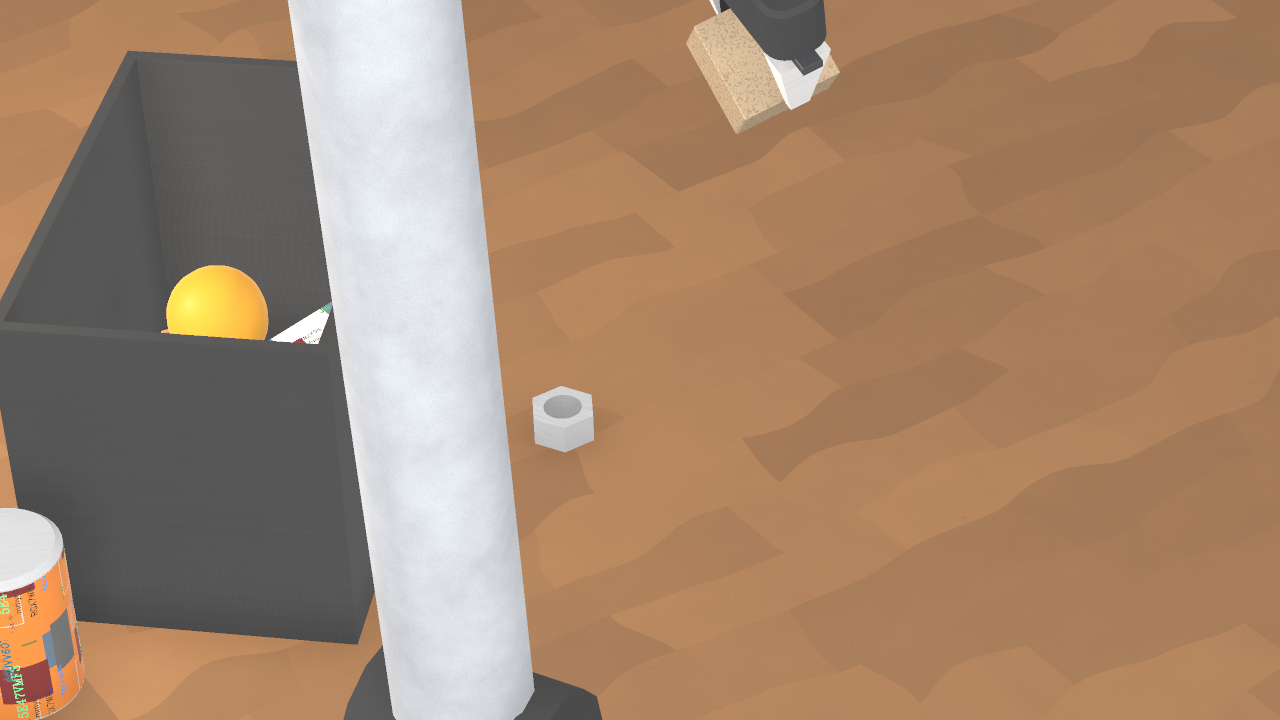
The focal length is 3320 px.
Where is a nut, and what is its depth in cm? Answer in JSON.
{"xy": [563, 419], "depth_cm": 213.7}
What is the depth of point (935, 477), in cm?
211.4
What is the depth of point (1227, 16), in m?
2.549
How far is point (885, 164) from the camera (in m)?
2.399
